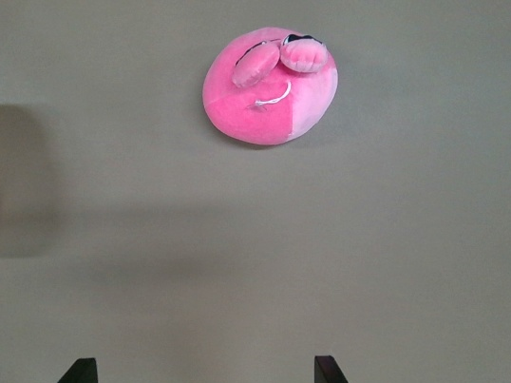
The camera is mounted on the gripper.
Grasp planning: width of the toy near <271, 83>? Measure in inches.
Roughly 6.6 inches
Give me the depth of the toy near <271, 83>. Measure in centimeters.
Roughly 44.6 centimeters
